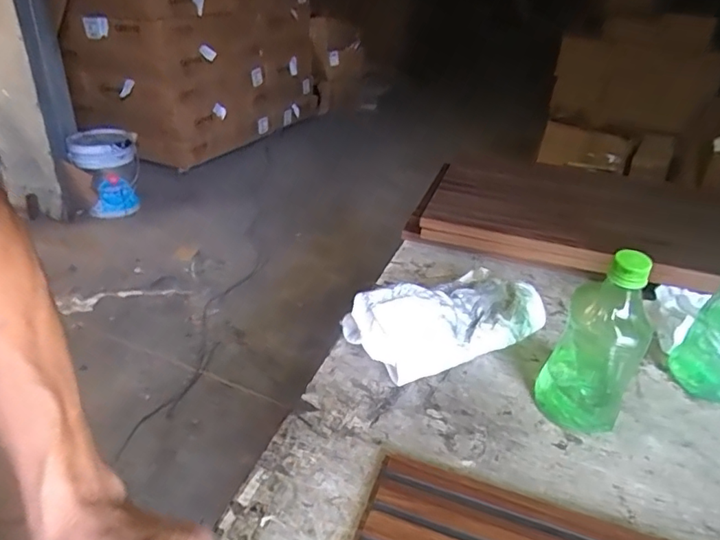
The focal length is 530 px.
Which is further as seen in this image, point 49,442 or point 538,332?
point 538,332

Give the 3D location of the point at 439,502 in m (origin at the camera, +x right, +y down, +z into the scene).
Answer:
(0.064, 0.189, 0.433)

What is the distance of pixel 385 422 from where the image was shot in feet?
1.713

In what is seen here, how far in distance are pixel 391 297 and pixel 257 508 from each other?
25.3cm

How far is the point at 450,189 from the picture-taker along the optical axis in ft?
2.994

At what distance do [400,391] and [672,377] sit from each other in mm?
311

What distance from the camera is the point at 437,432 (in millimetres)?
518

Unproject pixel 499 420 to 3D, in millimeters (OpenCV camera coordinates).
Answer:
(139, 150, 532)

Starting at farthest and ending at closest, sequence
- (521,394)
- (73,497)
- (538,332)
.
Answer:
1. (538,332)
2. (521,394)
3. (73,497)

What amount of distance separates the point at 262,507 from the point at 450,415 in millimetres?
203

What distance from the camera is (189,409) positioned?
1565 mm

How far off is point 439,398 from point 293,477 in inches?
6.90

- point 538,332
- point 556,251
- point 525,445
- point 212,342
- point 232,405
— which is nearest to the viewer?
point 525,445

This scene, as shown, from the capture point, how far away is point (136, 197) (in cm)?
270.8

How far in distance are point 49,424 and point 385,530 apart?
0.250 m

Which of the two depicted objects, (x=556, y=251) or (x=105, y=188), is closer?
(x=556, y=251)

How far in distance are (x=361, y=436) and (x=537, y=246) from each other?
404 mm

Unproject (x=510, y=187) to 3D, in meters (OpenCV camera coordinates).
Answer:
(0.268, -0.146, 0.951)

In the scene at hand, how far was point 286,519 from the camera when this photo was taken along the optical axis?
43.1 centimetres

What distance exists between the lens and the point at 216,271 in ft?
7.340

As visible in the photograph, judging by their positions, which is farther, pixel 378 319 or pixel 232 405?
pixel 232 405

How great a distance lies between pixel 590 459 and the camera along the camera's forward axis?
499 millimetres

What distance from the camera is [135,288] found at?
6.963 ft
